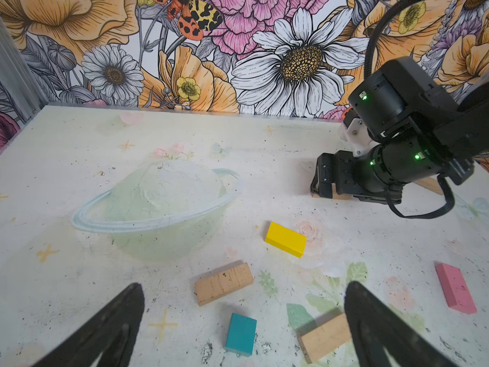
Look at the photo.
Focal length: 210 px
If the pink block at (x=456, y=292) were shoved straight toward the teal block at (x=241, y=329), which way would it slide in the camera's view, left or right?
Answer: left
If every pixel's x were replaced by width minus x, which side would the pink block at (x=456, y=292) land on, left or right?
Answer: left
